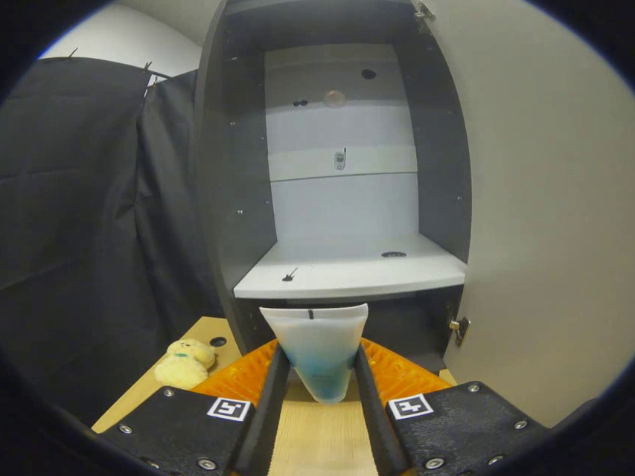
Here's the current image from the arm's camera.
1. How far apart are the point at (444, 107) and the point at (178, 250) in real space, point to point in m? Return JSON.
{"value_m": 0.927}
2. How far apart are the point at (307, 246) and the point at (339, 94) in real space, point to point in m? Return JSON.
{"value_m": 0.411}
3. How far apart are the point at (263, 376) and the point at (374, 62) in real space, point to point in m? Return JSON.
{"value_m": 0.701}
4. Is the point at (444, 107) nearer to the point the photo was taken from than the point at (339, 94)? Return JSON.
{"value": true}
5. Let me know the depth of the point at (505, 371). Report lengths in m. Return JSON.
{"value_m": 0.165}
